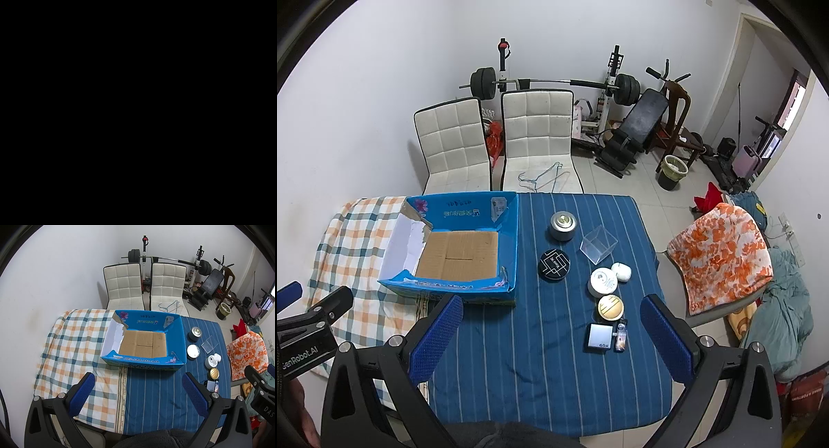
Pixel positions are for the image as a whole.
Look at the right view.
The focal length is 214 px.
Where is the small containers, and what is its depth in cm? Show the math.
Pixel: (603, 282)
Edge pixels: (595, 268), (607, 294)
Apparent span = √((607 - 595)² + (294 - 268)²) = 29 px
Actual span ≈ 6.5 cm
Distance from the camera = focal length · actual span / apparent span = 214 · 6.5 / 29 = 48.0 cm
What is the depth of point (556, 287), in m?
0.485
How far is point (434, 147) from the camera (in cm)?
109.9
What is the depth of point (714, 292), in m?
0.661
